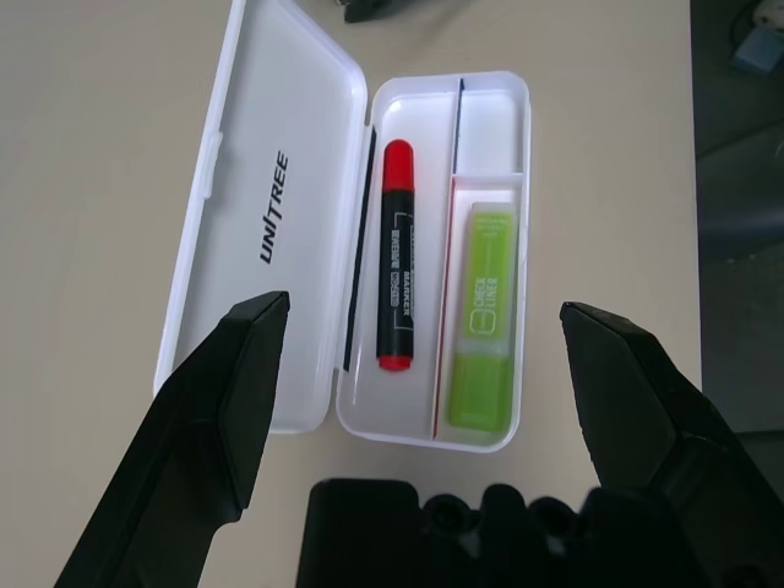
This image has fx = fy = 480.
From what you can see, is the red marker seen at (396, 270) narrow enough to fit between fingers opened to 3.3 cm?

Yes.

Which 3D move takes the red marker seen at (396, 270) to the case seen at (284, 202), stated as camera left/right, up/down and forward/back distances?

Left: 5.2 cm, up: 3.1 cm, back: 1.5 cm.

